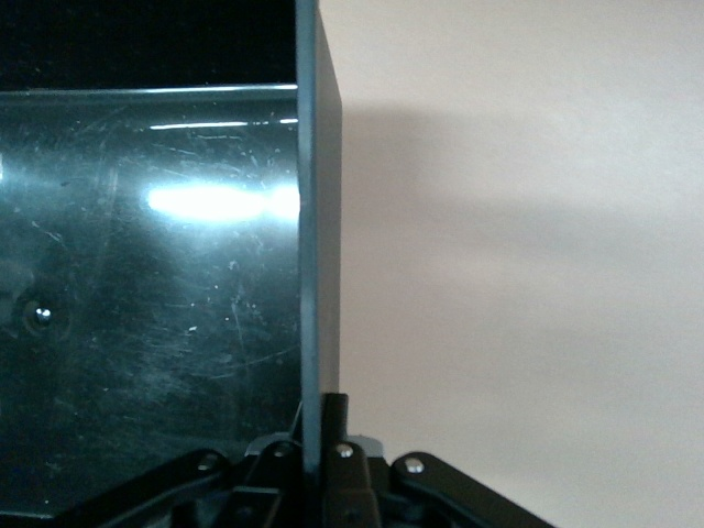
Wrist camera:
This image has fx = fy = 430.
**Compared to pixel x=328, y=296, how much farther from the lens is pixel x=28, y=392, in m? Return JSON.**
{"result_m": 0.092}

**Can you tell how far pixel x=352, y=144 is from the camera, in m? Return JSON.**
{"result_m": 0.272}

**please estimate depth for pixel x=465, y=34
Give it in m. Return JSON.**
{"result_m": 0.254}

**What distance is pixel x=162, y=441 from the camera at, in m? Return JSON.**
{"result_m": 0.226}

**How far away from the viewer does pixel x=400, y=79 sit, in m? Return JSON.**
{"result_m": 0.261}

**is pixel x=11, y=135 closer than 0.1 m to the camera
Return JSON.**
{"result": false}

